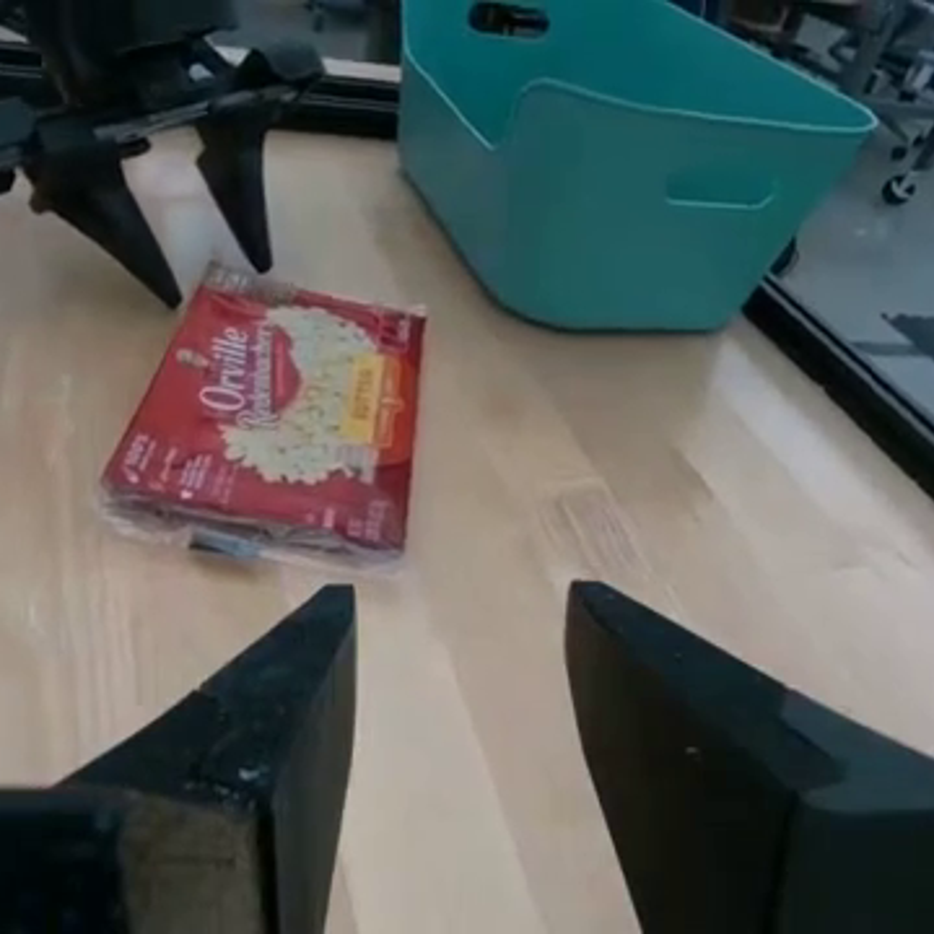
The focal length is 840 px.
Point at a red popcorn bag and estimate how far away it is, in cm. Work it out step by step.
Pixel: (260, 465)
Opposite edges: (147, 392), (410, 453)
Apparent size = √((410 − 147)² + (453 − 392)²) = 270 px
True size ≈ 10.1 cm
Depth = focal length × true size ÷ apparent size = 840 × 10.1 ÷ 270 = 31.4 cm
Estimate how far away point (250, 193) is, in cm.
40.0
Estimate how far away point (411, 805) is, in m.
0.223
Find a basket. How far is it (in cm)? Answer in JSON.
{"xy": [629, 154], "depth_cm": 35.8}
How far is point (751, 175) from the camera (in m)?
0.379
